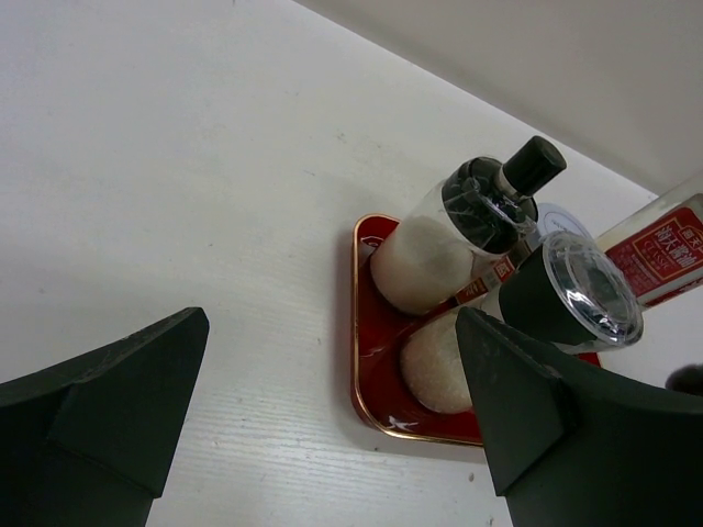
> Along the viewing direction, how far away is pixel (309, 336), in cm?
27.3 cm
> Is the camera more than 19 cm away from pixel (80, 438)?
no
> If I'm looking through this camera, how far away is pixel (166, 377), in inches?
4.6 in
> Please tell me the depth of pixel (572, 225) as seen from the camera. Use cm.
30.5 cm
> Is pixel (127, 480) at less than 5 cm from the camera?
no
